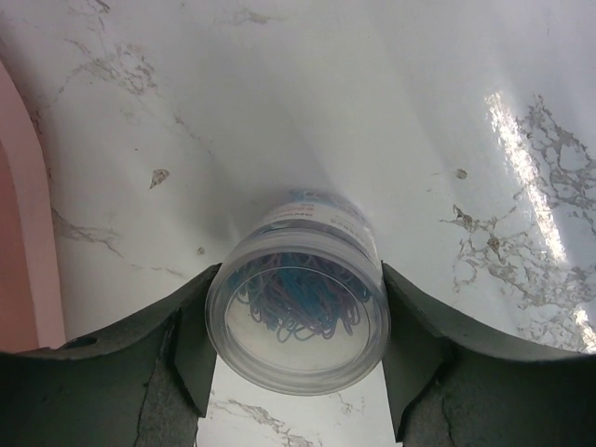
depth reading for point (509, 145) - 13.8 cm
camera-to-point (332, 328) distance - 11.6 cm
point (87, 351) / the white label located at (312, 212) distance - 8.5 cm
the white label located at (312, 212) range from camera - 13.3 cm
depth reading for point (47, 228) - 15.5 cm
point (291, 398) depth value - 20.0 cm
